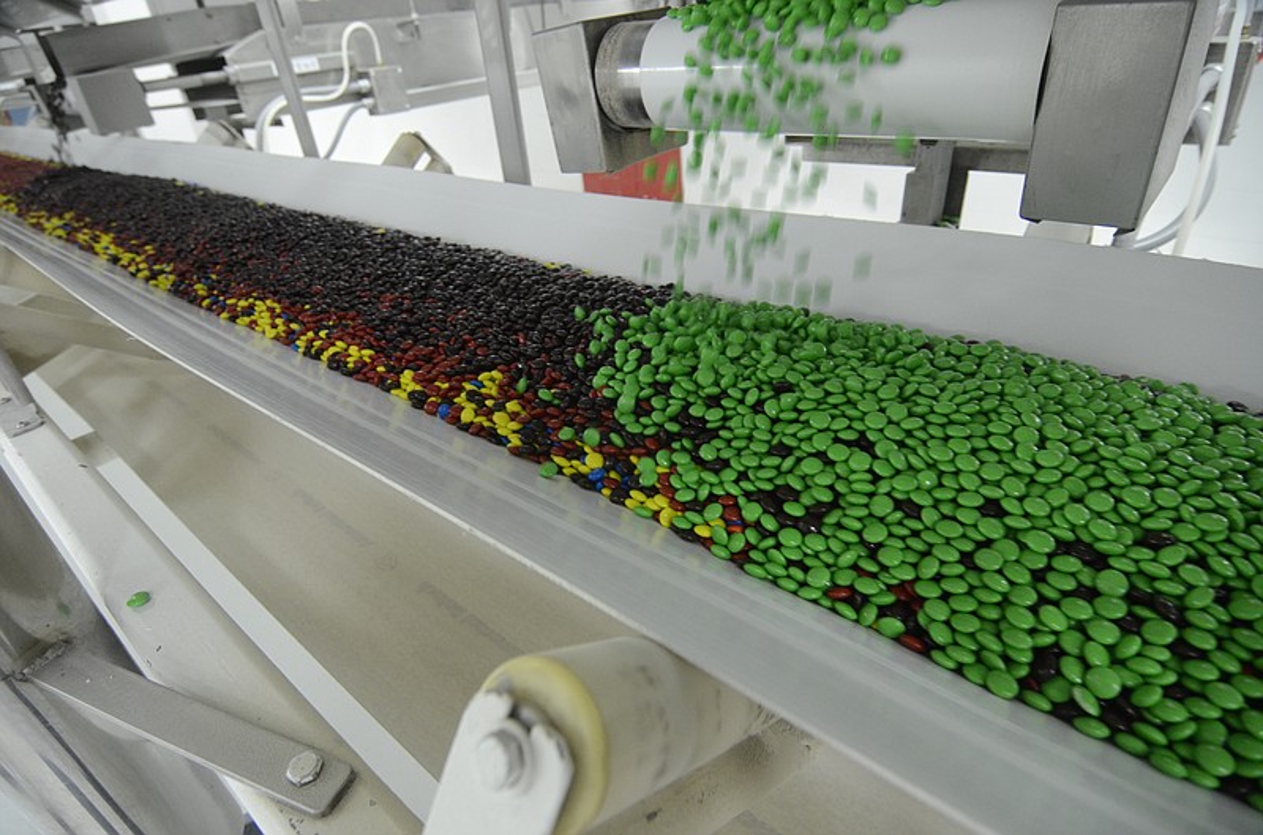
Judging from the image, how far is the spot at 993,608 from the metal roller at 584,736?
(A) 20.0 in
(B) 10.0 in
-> B
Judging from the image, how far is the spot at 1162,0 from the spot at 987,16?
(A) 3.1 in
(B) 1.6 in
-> A
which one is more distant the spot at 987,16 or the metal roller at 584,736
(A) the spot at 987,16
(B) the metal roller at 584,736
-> A
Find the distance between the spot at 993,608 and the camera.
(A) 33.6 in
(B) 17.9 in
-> B
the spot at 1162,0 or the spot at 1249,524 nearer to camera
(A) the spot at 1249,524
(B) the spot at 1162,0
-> B
